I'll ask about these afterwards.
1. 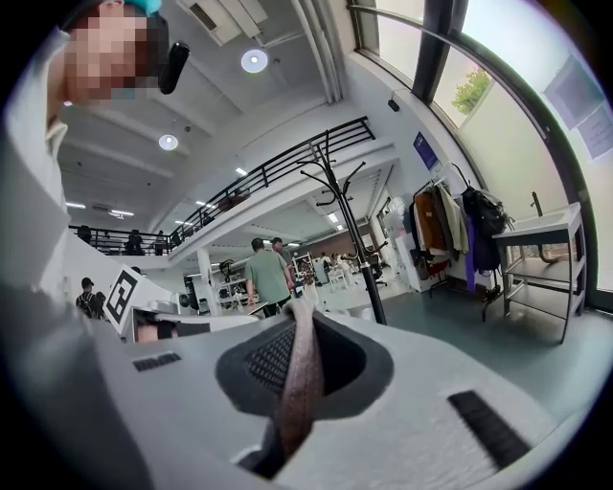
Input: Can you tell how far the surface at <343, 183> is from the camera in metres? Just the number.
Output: 2.67
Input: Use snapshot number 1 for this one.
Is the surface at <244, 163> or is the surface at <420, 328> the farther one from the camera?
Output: surface at <244, 163>
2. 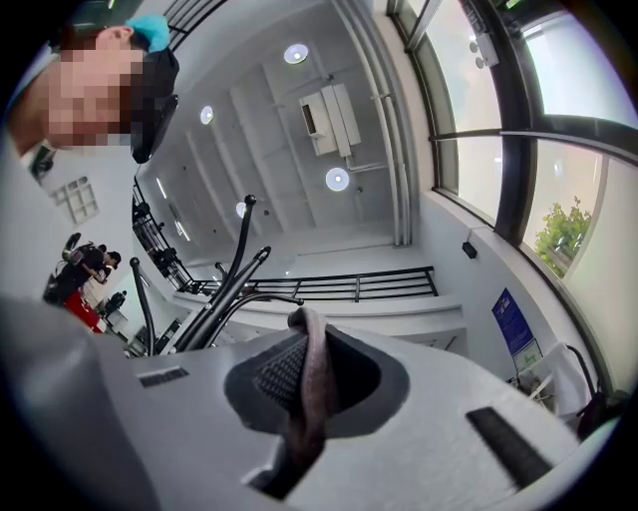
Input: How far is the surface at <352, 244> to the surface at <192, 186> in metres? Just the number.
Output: 6.94
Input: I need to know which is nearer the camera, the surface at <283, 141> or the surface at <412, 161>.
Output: surface at <412, 161>
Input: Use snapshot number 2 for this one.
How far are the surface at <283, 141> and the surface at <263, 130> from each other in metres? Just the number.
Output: 0.76
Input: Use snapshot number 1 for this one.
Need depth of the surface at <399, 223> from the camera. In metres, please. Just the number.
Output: 2.33
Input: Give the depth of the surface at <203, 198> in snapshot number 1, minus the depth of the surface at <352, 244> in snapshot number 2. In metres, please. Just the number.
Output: 0.73
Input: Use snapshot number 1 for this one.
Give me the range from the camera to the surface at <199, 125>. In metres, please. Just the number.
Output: 3.17
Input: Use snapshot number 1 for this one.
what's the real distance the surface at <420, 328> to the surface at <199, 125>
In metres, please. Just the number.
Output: 6.79
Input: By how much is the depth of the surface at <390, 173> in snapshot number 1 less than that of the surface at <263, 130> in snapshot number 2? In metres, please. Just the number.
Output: 0.81
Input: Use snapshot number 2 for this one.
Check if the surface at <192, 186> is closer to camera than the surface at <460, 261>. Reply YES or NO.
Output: NO.
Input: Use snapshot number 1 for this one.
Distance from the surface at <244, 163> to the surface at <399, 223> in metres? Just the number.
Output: 4.14
